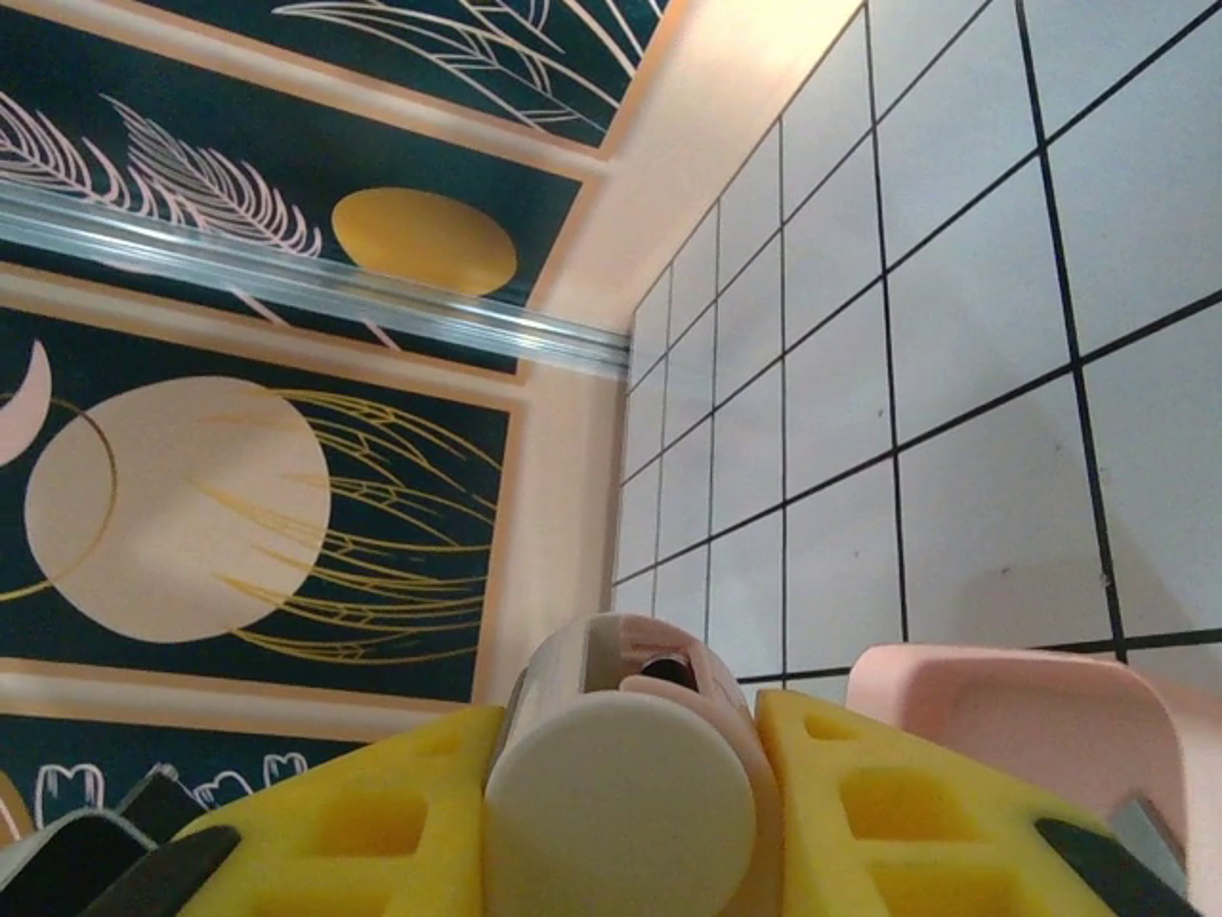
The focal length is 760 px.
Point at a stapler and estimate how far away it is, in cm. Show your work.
Pixel: (629, 780)
Edges: (493, 765), (768, 765)
Apparent size = 768 - 493 = 275 px
True size: about 2.6 cm
Depth = focal length * true size / apparent size = 760 * 2.6 / 275 = 7.2 cm
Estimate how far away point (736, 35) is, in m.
0.497
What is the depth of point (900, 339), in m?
0.374
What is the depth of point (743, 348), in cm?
54.3
